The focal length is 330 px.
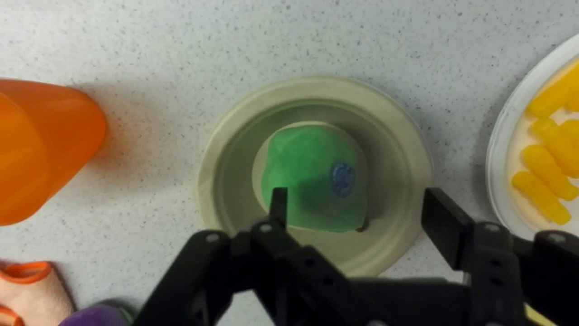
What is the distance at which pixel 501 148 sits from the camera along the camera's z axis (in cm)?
22.9

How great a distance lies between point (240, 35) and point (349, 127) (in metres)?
0.096

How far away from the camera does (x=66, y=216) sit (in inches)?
10.34

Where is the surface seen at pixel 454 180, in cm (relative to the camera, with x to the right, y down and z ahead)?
(12.5, 1.2, 25.4)

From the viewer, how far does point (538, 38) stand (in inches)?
8.72

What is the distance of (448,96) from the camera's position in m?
0.233

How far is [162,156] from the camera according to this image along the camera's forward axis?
0.810ft

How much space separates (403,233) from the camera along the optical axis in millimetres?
236

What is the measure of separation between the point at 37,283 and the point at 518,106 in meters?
0.378

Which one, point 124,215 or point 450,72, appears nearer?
point 450,72

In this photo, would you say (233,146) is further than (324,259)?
Yes

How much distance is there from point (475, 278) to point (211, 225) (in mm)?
172

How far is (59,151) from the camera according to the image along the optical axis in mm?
178

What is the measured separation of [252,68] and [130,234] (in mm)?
166

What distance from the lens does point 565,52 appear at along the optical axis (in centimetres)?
21.4

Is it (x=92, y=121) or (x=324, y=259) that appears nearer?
(x=324, y=259)

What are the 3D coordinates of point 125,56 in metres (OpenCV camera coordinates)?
(-0.112, -0.073, 0.224)

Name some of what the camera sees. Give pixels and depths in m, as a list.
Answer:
- green plush toy (303, 172): 0.190 m
